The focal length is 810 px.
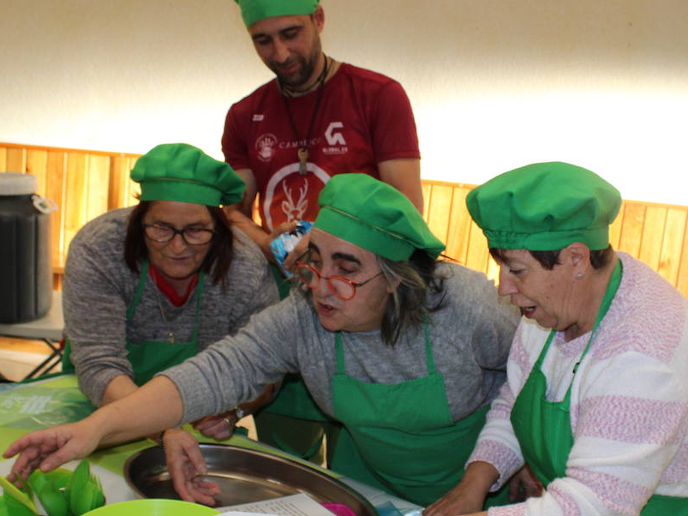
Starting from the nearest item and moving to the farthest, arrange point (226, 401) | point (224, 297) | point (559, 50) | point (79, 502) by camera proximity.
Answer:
point (79, 502), point (226, 401), point (224, 297), point (559, 50)

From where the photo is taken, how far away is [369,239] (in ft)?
5.49

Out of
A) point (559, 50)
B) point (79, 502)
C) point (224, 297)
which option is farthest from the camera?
point (559, 50)

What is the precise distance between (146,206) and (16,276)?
5.42ft

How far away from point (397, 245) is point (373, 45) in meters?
3.27

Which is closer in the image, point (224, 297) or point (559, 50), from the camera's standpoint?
point (224, 297)

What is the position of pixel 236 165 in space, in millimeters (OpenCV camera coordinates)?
(-351, -305, 2729)

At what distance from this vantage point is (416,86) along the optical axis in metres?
4.72

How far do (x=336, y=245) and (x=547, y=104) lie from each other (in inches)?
128

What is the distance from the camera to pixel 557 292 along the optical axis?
1403 millimetres

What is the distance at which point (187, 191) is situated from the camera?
2044 mm

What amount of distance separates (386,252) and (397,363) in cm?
28

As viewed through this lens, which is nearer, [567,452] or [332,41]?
[567,452]

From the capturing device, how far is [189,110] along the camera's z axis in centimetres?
494

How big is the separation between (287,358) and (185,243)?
413mm

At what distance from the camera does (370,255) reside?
171 cm

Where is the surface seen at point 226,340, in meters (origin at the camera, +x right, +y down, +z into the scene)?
(-0.27, 0.19, 1.93)

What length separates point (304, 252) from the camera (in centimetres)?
180

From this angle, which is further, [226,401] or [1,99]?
[1,99]

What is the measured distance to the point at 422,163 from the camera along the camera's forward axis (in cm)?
489

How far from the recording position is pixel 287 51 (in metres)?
2.37

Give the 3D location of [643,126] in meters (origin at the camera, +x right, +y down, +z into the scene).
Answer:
(1.72, -0.76, 4.53)

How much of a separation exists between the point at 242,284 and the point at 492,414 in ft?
2.72
